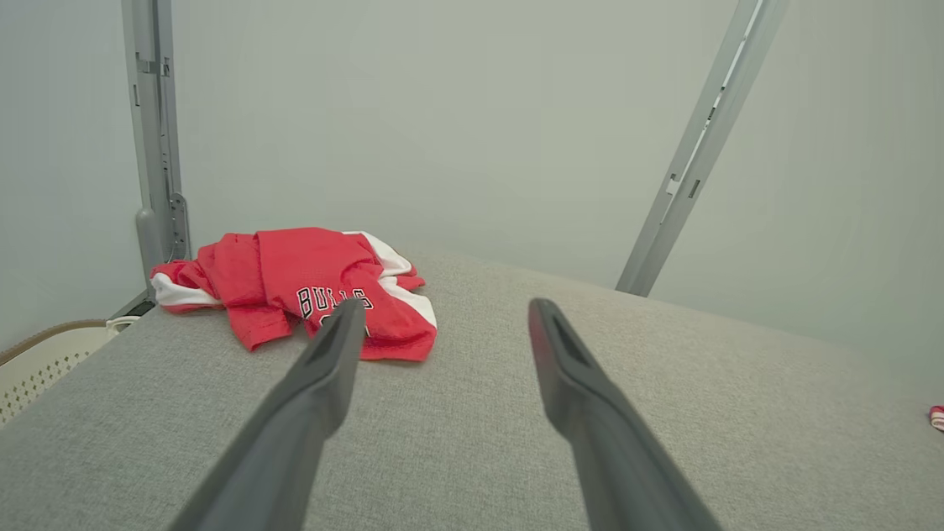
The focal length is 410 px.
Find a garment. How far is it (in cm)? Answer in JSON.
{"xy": [270, 274], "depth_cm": 34.1}
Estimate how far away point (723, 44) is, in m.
0.66
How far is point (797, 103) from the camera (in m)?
0.68
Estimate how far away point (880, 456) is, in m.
0.34
